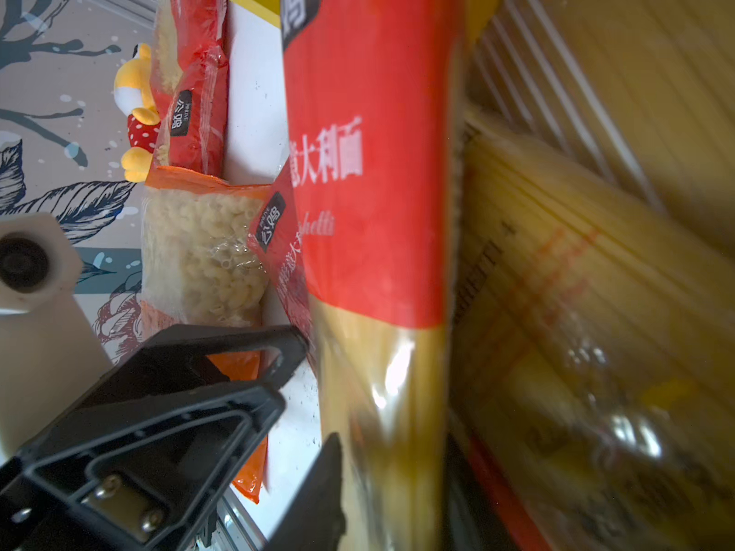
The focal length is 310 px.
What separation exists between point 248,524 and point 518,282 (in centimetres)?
37.3

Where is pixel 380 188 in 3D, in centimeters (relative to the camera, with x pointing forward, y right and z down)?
(6.1, 0.3, -1.6)

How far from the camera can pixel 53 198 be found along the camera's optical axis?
606mm

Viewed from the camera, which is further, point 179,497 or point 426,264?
point 179,497

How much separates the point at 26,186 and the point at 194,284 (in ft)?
1.848

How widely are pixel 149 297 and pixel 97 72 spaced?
0.591 m

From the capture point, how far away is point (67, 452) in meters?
0.111

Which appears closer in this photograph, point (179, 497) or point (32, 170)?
point (179, 497)

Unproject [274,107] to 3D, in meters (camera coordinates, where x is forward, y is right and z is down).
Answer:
(0.286, -0.083, -0.143)

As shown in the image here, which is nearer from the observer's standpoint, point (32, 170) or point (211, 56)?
point (211, 56)

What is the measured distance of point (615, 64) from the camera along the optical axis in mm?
75

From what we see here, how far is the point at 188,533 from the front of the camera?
13.1 cm

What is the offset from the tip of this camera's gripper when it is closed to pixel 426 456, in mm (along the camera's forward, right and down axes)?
(-29, 7, -13)

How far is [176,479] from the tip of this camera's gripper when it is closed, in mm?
96

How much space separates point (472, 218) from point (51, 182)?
804 millimetres

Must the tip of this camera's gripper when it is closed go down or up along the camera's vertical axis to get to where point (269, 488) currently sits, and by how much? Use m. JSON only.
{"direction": "down", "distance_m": 0.132}

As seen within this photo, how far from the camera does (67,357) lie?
14.5 centimetres

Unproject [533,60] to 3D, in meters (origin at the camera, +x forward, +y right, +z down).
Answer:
(0.092, 0.052, -0.063)

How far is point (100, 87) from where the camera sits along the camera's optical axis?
0.638 m

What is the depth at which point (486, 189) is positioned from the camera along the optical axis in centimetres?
8.4

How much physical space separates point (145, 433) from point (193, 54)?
1.355ft

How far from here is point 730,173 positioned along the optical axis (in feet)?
0.197

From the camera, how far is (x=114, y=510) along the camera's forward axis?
12.2cm

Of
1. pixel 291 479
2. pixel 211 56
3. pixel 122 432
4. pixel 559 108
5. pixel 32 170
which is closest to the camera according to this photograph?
pixel 559 108

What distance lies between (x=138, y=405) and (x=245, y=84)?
0.321 metres

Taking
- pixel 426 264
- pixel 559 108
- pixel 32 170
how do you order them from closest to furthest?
pixel 426 264 → pixel 559 108 → pixel 32 170

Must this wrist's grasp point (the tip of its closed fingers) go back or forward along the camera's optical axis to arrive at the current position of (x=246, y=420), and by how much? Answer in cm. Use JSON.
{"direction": "forward", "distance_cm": 2.6}
